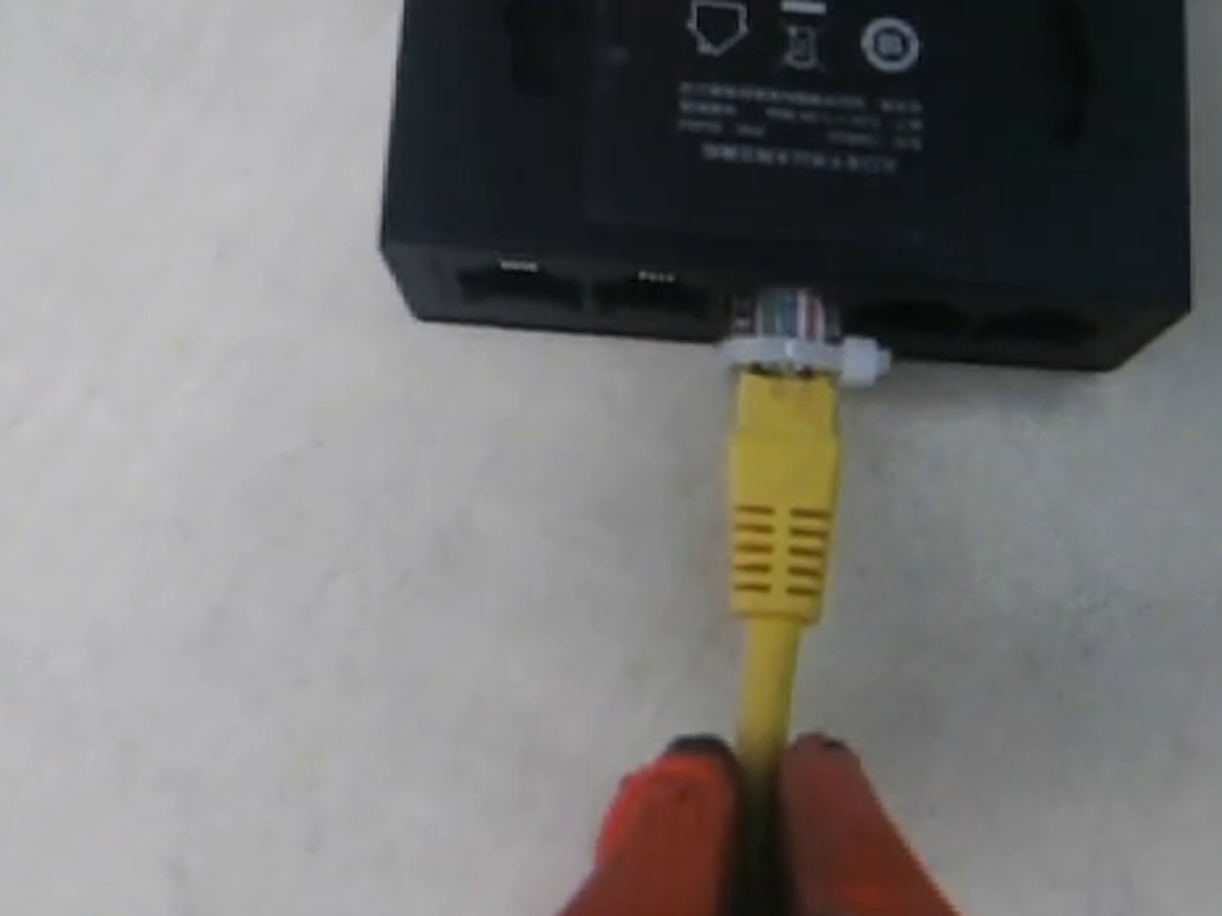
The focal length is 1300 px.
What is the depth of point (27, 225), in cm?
14.9
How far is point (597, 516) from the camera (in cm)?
14.9
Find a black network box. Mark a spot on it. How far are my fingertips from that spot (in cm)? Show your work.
Where the fingertips would meet: pixel (767, 831), depth ≈ 12.0 cm
Black network box: pixel (917, 114), depth ≈ 13.1 cm
Ahead = object depth − fingertip depth = 13.1 − 12.0 = 1.1 cm
Right of the fingertips ≈ 1.5 cm
Down from the fingertips ≈ -6.9 cm
Distance = √(ahead² + right² + down²) = √(1.1² + 1.5² + (-6.9)²) = 7.1 cm
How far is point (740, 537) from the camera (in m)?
0.118
